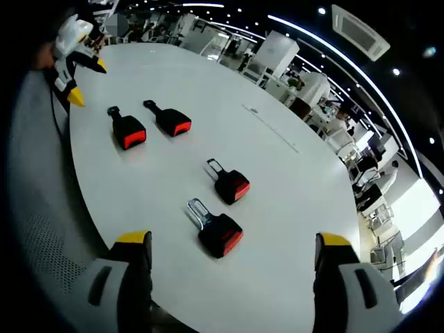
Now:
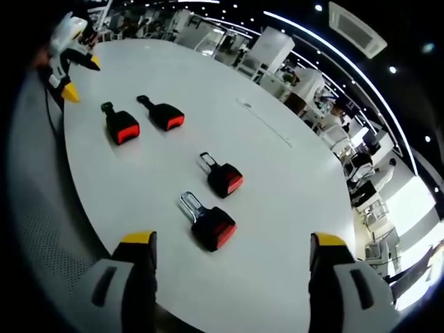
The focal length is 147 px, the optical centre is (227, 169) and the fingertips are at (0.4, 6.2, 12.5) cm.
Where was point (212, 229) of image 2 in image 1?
[220, 236]
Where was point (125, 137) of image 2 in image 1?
[132, 142]
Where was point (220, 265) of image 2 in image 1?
[226, 271]
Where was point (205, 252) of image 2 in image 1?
[211, 259]
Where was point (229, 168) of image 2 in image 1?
[237, 174]
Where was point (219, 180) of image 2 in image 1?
[226, 187]
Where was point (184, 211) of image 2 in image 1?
[191, 218]
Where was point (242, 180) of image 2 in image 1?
[249, 186]
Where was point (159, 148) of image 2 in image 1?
[166, 153]
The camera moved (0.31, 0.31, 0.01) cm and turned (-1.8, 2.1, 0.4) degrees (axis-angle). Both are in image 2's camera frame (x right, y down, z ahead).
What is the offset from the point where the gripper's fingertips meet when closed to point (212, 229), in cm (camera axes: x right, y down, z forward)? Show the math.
Match in image 1: (220, 236)
Lens distortion: small
Without the rotation = (220, 236) rotated by (1.8, -2.1, -0.4) degrees = (215, 231)
Shift in x = 215 - 212 = 3 px, too small to triangulate
Depth by eye ≈ 17.7 cm
Right of the camera ≈ -1.8 cm
Down from the camera ≈ 7.7 cm
Offset = (right, down, depth) - fingertips = (-1.8, 7.7, 17.7) - (0.4, 6.2, 12.5) = (-2.2, 1.5, 5.2) cm
Between the fingers? no
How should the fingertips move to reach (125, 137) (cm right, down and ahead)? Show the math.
Match in image 1: (132, 142)
Lens distortion: too large to triangulate
Depth by eye ≈ 20.1 cm
Right of the camera ≈ -17.2 cm
Down from the camera ≈ -5.5 cm
Offset = (right, down, depth) - fingertips = (-17.2, -5.5, 20.1) - (0.4, 6.2, 12.5) = (-17.6, -11.7, 7.6) cm
Between the fingers? no
